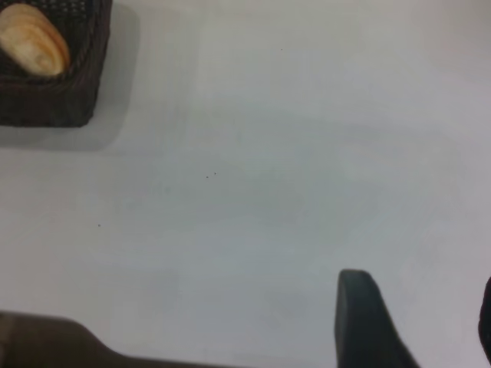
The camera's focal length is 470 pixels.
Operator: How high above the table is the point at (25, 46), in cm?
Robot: 12.5 cm
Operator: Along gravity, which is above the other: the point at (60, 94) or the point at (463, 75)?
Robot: the point at (60, 94)
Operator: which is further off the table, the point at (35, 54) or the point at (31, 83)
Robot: the point at (35, 54)
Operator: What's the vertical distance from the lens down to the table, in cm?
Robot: 41.4 cm
